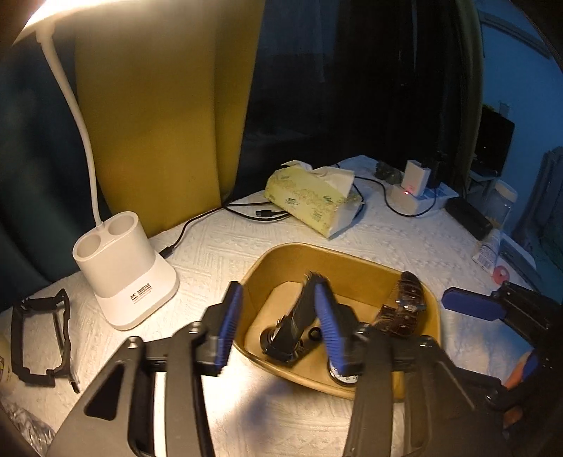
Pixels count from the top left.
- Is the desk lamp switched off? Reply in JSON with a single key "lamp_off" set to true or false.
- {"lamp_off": false}
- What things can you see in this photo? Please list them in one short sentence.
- I can see a white desk lamp, a pack of tissues, a yellowish bin with dark items in it, a black frame, cables, a plugged-in charger, curtains and black gripper parts with blue pads.
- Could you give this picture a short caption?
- Robot grippers at a lamplit table
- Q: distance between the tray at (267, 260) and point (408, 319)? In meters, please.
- 0.127 m.
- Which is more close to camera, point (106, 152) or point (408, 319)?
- Point (408, 319).
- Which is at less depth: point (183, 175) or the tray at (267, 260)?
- The tray at (267, 260).
